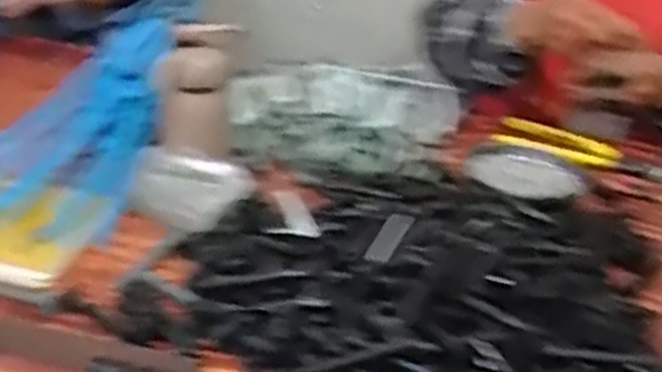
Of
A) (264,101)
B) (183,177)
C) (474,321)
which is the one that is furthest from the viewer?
(264,101)

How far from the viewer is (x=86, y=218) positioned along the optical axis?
841mm

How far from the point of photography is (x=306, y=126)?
40.10 inches

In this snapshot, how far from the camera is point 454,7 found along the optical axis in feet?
4.188

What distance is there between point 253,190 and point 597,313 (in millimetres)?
366

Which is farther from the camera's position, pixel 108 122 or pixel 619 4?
pixel 619 4

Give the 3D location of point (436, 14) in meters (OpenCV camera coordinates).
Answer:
(0.166, -0.269, 1.326)

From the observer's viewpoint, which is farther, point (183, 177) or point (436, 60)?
point (436, 60)

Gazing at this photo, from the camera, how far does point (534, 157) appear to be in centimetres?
106.9

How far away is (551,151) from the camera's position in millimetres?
1091

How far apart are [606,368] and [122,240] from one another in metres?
0.469

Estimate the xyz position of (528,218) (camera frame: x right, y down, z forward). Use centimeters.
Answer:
(20.6, 3.4, 87.8)

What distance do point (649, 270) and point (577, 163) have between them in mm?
254

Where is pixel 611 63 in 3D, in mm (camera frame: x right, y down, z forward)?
(358, -156, 1080)

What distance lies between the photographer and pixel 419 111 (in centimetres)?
115.4

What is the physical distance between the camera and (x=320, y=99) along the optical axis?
1.190m

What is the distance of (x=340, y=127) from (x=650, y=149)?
44.9 centimetres

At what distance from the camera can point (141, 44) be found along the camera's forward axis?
1.038m

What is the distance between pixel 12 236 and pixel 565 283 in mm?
527

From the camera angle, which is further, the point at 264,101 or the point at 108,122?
the point at 264,101

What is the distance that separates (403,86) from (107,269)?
0.575 meters

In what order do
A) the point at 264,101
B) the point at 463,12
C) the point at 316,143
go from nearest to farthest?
the point at 316,143, the point at 264,101, the point at 463,12

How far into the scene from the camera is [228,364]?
66.7 centimetres
